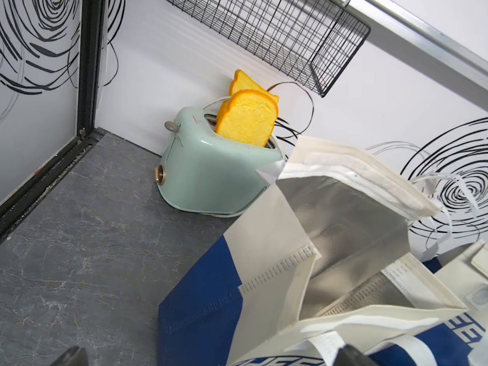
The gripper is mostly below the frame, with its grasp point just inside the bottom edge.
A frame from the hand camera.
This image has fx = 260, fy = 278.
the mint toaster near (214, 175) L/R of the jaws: Right.
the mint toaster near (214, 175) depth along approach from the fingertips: 0.392 m.
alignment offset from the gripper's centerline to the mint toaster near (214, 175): 0.010 m right, 0.079 m down.
